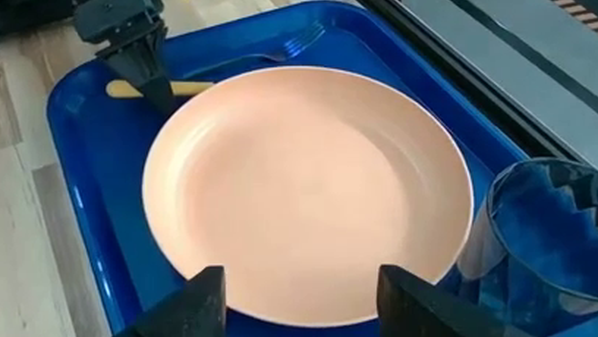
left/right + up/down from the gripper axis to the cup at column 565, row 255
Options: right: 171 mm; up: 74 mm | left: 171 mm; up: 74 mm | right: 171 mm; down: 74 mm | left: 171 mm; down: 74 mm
right: 171 mm; down: 74 mm
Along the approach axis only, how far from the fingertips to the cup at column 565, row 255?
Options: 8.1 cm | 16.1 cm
16.1 cm
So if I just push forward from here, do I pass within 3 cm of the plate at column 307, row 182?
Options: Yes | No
No
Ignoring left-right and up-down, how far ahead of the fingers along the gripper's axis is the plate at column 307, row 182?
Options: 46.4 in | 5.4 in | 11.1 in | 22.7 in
11.1 in
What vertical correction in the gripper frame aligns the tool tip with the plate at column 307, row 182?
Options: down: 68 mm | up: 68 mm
down: 68 mm
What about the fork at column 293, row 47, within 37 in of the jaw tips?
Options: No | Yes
Yes
